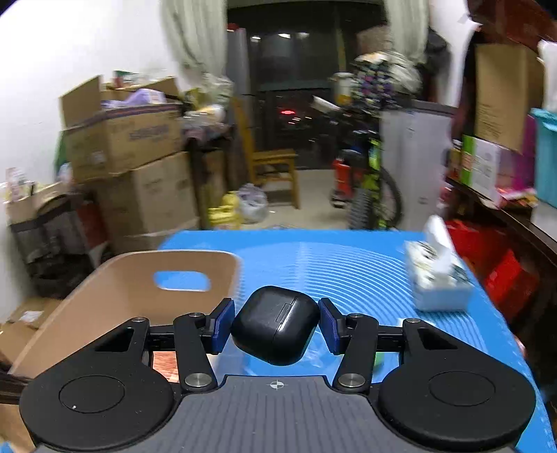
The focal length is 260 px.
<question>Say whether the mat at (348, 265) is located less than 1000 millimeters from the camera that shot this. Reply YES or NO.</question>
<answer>YES.</answer>
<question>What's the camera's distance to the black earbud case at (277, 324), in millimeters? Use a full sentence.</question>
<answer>The distance from the camera to the black earbud case at (277, 324) is 118 millimeters.</answer>
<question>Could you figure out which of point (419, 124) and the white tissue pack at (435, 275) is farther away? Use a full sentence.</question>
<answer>Of the pair point (419, 124) and the white tissue pack at (435, 275), the one farther out is point (419, 124).</answer>
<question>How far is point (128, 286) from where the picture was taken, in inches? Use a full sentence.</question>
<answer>Seen from the camera, point (128, 286) lies at a depth of 13.1 inches.</answer>
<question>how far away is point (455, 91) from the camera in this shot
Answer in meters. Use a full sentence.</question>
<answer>Point (455, 91) sits 1.369 meters from the camera.</answer>
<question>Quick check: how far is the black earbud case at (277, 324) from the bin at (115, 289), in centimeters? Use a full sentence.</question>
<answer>The vector from the black earbud case at (277, 324) to the bin at (115, 289) has a length of 30.7 centimeters.</answer>
